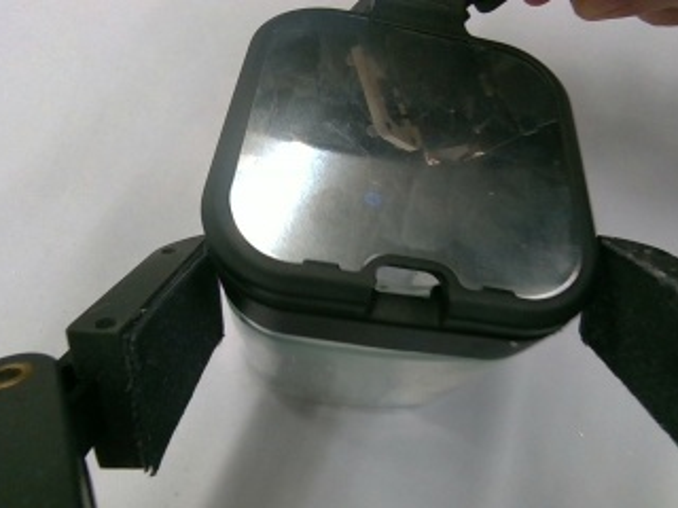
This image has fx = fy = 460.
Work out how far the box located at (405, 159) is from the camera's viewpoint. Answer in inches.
~3.3 in
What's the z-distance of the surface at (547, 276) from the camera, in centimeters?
~7.8 cm
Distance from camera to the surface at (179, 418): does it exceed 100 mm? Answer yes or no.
no
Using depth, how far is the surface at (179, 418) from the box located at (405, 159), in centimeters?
~6.2 cm
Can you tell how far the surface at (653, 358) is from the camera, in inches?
~3.0 in
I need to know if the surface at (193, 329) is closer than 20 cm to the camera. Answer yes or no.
yes
